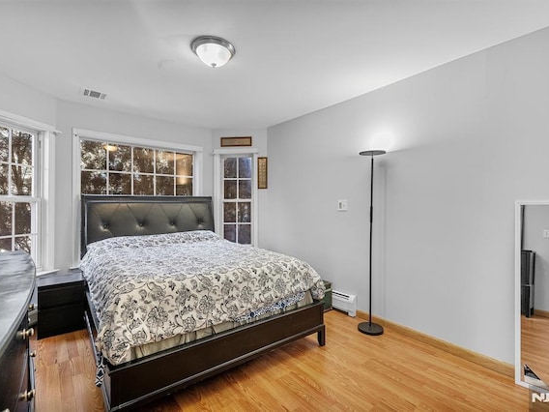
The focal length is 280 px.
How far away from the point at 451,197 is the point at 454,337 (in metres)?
1.13

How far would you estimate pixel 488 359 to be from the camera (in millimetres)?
2048

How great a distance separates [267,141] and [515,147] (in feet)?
9.53

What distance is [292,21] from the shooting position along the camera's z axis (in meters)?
1.76

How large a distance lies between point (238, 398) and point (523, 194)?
7.70ft

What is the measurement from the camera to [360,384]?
189cm

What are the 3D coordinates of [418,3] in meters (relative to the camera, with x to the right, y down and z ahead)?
(0.83, -1.16, 1.59)

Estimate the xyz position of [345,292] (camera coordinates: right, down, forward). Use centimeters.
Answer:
(80, 97, 314)

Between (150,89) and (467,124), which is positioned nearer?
(467,124)

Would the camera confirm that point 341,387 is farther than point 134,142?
No

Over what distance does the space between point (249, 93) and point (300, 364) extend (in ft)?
8.23

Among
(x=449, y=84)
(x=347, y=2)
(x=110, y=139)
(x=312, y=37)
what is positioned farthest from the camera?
(x=110, y=139)

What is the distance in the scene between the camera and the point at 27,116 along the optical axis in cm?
277

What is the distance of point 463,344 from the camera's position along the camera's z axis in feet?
7.19

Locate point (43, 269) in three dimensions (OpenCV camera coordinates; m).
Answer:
(-2.41, 0.66, 2.98)

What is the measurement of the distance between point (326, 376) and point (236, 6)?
8.07 ft

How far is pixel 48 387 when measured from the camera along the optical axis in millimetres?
1862

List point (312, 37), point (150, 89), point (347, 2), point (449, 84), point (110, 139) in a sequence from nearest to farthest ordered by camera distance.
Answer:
point (347, 2), point (312, 37), point (449, 84), point (150, 89), point (110, 139)

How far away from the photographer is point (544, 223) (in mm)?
1833

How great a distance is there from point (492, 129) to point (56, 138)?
4126 millimetres

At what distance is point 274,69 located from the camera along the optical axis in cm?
236

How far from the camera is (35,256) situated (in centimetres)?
297

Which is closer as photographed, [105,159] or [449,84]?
[449,84]
